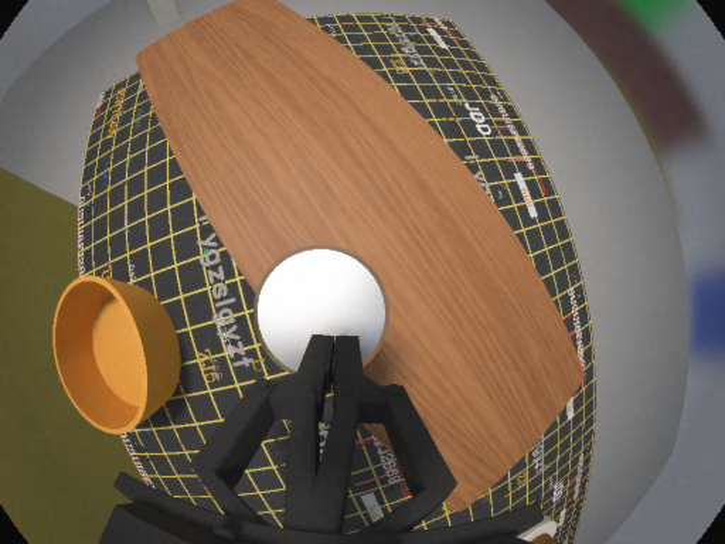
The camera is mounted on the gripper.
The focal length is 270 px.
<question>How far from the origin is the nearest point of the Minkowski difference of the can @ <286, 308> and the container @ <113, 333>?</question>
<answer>7 centimeters</answer>
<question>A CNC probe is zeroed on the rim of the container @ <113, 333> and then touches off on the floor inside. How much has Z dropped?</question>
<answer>5 centimeters</answer>
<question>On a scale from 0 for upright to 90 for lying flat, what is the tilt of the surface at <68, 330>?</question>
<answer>3 degrees</answer>
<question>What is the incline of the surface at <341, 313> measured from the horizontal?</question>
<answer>0 degrees</answer>
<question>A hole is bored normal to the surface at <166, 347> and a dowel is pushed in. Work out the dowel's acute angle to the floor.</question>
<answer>4 degrees</answer>
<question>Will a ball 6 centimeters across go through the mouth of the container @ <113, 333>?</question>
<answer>yes</answer>
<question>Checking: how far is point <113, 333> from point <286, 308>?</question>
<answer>17 centimeters</answer>
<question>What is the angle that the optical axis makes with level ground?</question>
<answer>79 degrees</answer>
